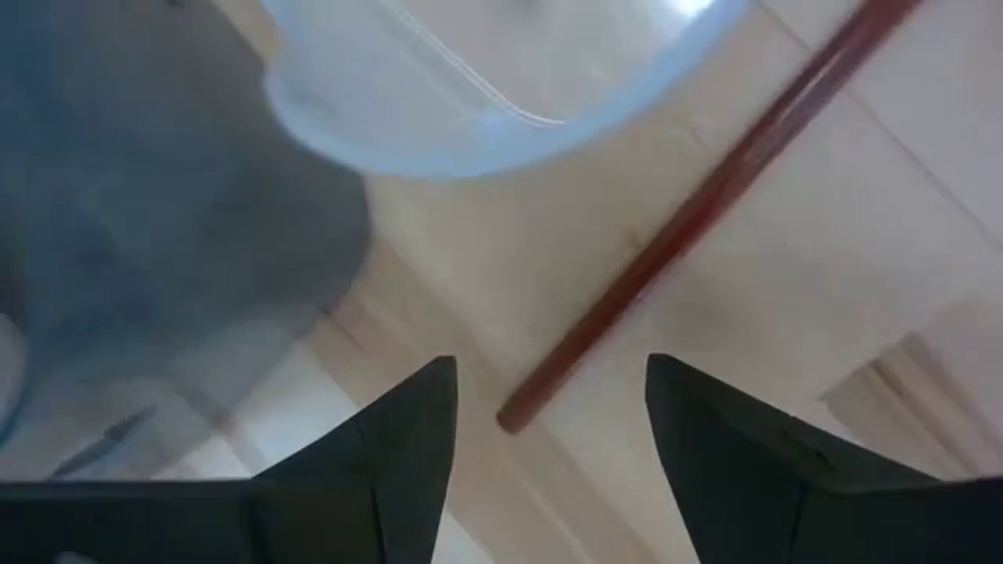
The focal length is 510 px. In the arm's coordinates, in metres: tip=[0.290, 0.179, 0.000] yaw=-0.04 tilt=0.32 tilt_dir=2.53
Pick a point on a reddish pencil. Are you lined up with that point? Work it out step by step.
Reddish pencil: at (707, 204)
Going straight down, the gripper lands at: (562, 351)
Gap right in the picture ≈ 0.030 m
Gap up in the picture ≈ 0.035 m
Picture right, in the arm's axes = (cos(yaw), sin(yaw)) = (cos(-0.04), sin(-0.04)) = (0.999, -0.040)
Picture up, in the arm's axes = (-sin(yaw), cos(yaw)) = (0.040, 0.999)
Move = gap right * picture right + gap up * picture up = 0.030 * (0.999, -0.040) + 0.035 * (0.040, 0.999) = (0.031, 0.034) m
New position = tip + move = (0.290, 0.179) + (0.031, 0.034) = (0.321, 0.213) m
Distance to move = sqrt(0.031^2 + 0.034^2) = 0.046 m
Lined up (within 0.02 m)? 0.046 >= 0.02, so no
